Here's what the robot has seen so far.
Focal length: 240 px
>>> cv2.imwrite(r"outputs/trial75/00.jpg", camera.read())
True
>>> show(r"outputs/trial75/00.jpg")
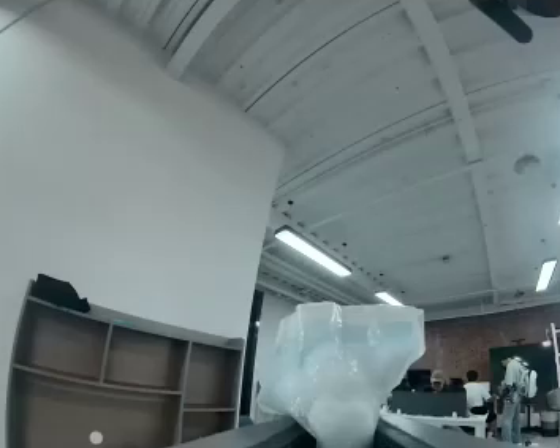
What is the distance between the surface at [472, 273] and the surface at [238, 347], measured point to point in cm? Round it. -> 380 cm
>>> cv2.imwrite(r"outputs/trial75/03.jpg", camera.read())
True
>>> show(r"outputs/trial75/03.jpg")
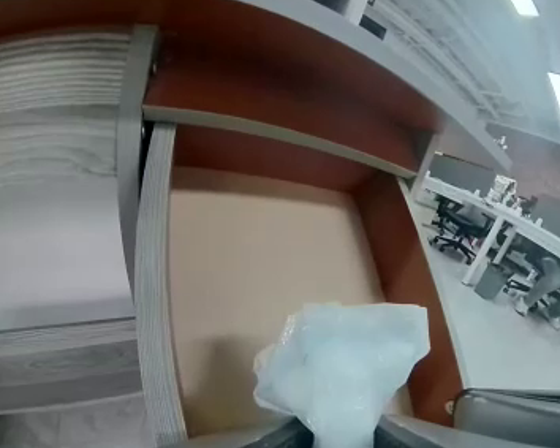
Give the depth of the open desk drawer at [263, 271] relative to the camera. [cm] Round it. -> 18 cm
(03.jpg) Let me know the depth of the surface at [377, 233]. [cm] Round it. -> 23 cm
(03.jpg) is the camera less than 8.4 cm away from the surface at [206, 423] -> no
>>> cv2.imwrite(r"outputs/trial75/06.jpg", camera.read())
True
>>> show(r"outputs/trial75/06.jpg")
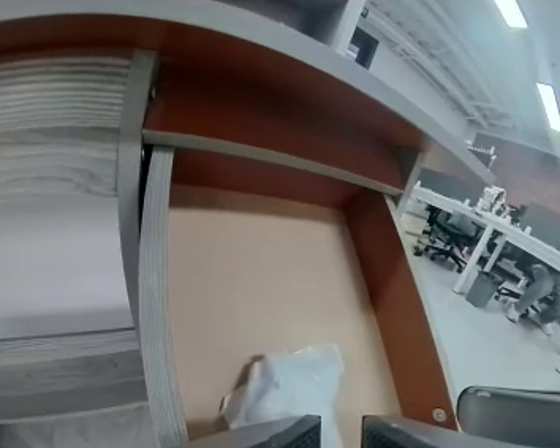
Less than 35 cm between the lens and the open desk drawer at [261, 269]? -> yes
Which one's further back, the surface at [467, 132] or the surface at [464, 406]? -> the surface at [467, 132]
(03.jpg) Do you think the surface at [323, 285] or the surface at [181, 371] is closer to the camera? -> the surface at [181, 371]
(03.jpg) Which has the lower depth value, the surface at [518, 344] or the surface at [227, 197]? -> the surface at [227, 197]
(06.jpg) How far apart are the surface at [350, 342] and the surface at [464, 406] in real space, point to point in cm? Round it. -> 12 cm
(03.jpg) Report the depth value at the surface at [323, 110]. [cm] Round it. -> 17 cm
